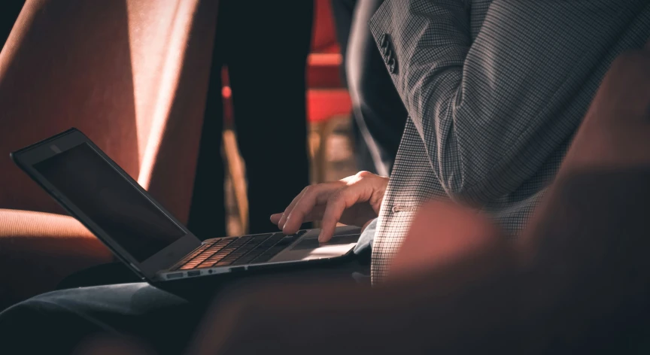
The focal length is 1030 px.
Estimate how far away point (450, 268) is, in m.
0.869
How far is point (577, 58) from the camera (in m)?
0.902
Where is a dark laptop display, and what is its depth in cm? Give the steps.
Pixel: (110, 201)
Edge pixels: (52, 156), (168, 245)
Span in pixels = sqrt((168 - 52)**2 + (245 - 156)**2) = 146 px
Real span ~ 16.4 cm
Depth = focal length * real span / span in pixels = 1030 * 16.4 / 146 = 115.7 cm
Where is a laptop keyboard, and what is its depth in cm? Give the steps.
Pixel: (238, 251)
Edge pixels: (173, 269), (305, 232)
Span in pixels = sqrt((305 - 173)**2 + (269 - 232)**2) = 137 px
Real span ~ 15.4 cm
Depth = focal length * real span / span in pixels = 1030 * 15.4 / 137 = 115.8 cm
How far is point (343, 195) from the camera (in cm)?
116.0
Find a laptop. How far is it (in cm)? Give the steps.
Pixel: (153, 222)
Edge pixels: (11, 156), (345, 255)
Span in pixels = sqrt((345 - 11)**2 + (255 - 156)**2) = 348 px
Real span ~ 38.5 cm
Depth = focal length * real span / span in pixels = 1030 * 38.5 / 348 = 114.0 cm
